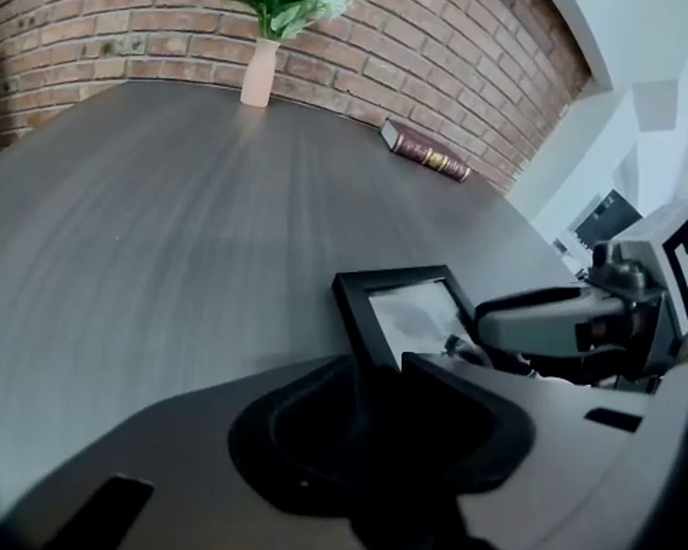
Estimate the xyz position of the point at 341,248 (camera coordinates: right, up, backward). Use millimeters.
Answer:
(-3, 22, -179)

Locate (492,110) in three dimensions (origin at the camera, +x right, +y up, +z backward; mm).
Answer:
(487, 556, -496)

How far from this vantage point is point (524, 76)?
0.382 m

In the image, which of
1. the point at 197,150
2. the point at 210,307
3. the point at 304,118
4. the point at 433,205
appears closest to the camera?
the point at 210,307

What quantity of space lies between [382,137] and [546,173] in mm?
778

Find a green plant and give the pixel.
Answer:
(267, 32)

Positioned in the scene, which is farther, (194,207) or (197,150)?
(197,150)

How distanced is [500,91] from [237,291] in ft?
2.904

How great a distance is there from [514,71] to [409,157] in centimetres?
55.1

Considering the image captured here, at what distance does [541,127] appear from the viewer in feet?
1.752

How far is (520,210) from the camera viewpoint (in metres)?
0.752

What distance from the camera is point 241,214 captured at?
0.166 metres

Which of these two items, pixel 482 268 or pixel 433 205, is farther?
pixel 433 205

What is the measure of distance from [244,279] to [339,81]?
57.1 cm

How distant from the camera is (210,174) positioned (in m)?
0.183

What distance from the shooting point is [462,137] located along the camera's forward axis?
1.897ft

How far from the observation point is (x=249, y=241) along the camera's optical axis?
153mm

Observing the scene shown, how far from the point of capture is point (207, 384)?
93 mm
